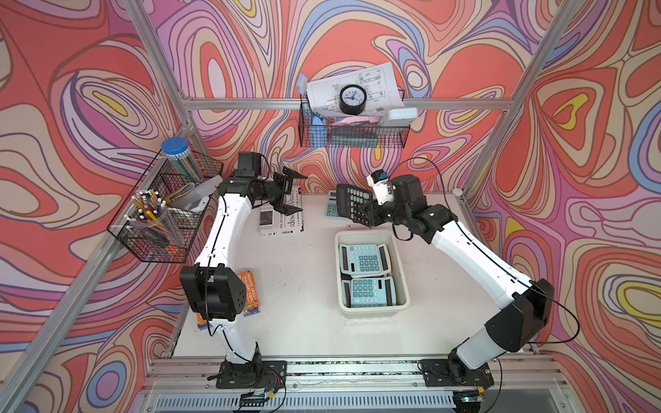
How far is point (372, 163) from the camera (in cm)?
113.7
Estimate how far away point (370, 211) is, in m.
0.680
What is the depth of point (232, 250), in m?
0.498
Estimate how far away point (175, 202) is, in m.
0.753
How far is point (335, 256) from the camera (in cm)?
84.6
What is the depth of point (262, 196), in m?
0.685
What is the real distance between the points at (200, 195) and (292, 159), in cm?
48.1
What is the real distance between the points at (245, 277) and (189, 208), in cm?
29.9
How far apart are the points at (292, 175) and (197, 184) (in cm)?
31.8
